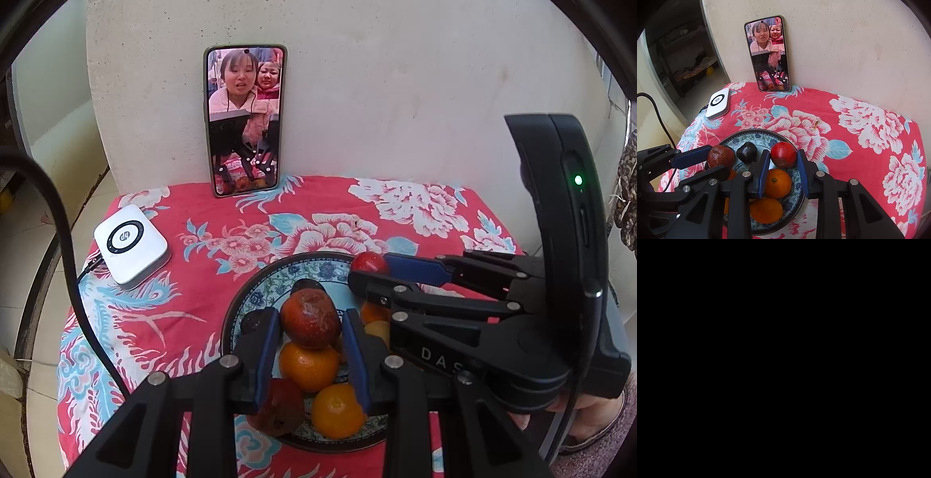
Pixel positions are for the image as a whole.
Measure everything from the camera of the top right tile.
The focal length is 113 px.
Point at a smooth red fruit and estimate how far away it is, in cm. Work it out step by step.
Position in the image: (784, 154)
Edges: (783, 141), (783, 168)
Size in the image = 168 - 141 = 27 px
True size ≈ 2.9 cm
Depth = focal length · true size / size in the image = 113 · 2.9 / 27 = 12.1 cm
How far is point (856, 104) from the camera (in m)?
0.190
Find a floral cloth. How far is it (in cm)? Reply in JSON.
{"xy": [866, 119], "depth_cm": 16.6}
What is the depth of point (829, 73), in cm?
18.6
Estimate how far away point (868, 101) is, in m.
0.184
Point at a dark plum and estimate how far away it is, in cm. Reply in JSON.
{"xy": [746, 152], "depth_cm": 13.4}
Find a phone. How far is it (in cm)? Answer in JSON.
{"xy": [767, 53], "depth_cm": 18.2}
